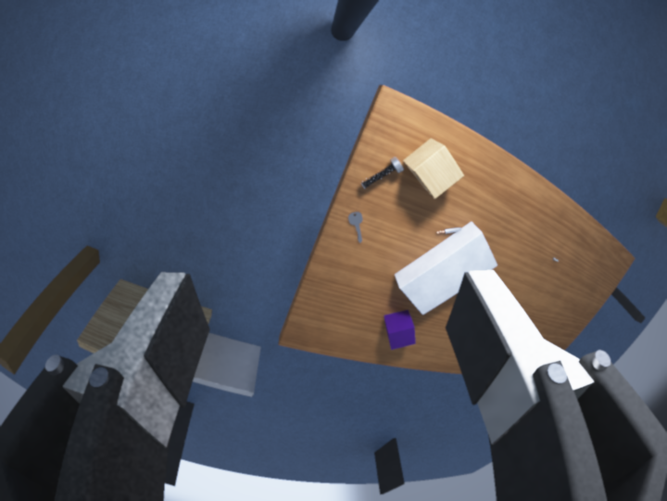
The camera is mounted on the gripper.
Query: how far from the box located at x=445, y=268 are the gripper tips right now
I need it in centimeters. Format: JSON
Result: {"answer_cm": 41.2}
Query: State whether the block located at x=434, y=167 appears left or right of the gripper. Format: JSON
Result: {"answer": "right"}
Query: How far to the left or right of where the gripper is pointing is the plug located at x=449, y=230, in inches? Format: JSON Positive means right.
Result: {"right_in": 7.7}
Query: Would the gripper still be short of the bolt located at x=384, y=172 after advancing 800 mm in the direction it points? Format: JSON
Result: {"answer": false}
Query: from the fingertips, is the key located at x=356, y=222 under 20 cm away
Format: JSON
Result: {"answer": false}
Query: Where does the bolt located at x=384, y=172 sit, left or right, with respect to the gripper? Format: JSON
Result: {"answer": "right"}
